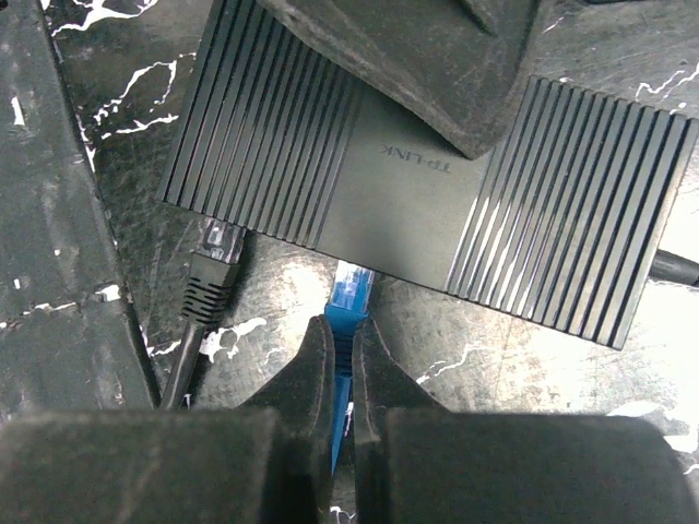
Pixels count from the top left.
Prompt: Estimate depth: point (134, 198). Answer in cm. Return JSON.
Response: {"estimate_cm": 16.9}

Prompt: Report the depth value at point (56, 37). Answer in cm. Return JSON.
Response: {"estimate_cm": 17.1}

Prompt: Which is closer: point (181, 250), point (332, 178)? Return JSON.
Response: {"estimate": "point (332, 178)"}

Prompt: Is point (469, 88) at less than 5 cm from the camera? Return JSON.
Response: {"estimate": false}

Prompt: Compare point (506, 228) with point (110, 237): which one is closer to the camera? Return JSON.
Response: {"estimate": "point (506, 228)"}

